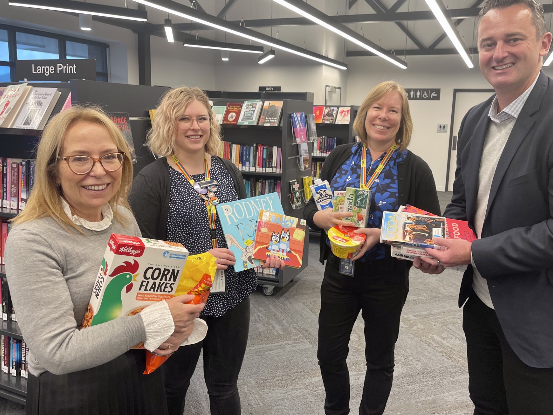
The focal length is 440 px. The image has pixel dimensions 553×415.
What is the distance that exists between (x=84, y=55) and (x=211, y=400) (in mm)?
9905

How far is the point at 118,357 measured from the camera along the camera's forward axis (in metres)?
1.32

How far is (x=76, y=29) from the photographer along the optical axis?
9149 mm

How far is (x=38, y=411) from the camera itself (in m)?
1.28

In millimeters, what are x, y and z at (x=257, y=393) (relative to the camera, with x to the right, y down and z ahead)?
(-127, 1258, 2980)

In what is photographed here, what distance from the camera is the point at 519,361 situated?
1.43m

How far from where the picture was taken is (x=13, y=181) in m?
2.66

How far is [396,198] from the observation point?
2.07m

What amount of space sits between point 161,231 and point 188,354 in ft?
1.85

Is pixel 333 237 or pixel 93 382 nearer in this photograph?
pixel 93 382

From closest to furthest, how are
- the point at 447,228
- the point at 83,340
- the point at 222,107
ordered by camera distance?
the point at 83,340 → the point at 447,228 → the point at 222,107

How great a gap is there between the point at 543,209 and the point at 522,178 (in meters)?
0.12

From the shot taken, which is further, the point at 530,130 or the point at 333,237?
the point at 333,237

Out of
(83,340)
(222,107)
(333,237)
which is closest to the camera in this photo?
(83,340)

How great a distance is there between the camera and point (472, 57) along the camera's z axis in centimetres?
1124

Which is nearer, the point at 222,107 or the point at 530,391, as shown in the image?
the point at 530,391

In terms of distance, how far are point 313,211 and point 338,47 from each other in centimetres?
1115

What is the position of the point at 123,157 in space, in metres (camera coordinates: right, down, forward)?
(-0.51, -0.16, 1.47)

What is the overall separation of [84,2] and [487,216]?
6.39 metres

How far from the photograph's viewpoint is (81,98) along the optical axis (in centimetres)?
258

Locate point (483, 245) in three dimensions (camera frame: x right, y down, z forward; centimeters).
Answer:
(68, 12, 141)

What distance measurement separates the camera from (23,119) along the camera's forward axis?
2.51m

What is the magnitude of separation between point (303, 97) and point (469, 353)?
6.29 metres
